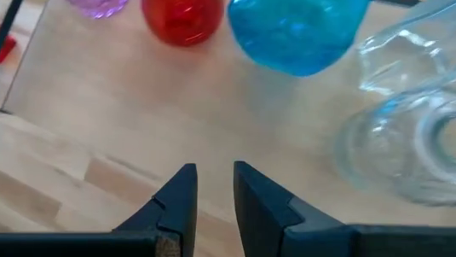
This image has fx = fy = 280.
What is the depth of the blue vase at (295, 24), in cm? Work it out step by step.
Real size: about 6.5 cm
Opposite edges: (230, 24), (359, 24)
Size in the image = 359 - 230 = 129 px
Distance from the camera = focal length * real size / size in the image = 280 * 6.5 / 129 = 14.1 cm
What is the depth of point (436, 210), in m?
0.19
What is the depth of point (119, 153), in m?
0.25
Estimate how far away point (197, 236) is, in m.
0.37
